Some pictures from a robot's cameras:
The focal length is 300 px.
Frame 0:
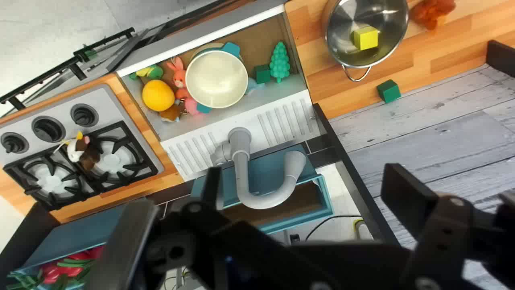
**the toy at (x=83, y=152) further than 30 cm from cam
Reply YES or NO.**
YES

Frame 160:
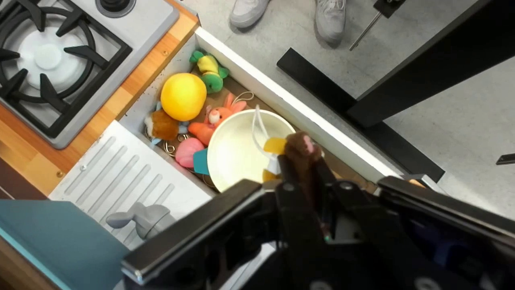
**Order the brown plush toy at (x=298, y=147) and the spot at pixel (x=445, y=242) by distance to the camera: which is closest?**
the spot at pixel (x=445, y=242)

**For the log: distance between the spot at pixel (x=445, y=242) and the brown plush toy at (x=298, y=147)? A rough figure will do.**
8 cm

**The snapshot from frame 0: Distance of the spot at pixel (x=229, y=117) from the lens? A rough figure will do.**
61 cm

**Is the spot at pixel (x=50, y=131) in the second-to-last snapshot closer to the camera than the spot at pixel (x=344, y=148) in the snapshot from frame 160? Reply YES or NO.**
NO

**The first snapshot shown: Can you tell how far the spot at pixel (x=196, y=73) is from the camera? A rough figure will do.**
61 cm

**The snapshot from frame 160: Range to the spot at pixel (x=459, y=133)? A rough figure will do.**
103 cm

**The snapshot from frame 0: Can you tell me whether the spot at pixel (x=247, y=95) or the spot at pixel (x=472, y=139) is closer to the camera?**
the spot at pixel (x=472, y=139)

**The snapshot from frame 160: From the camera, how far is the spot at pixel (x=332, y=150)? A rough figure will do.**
44 cm

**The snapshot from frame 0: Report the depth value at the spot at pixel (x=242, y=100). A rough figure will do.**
65 cm

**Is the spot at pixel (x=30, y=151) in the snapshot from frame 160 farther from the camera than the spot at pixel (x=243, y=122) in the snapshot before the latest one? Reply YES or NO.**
NO

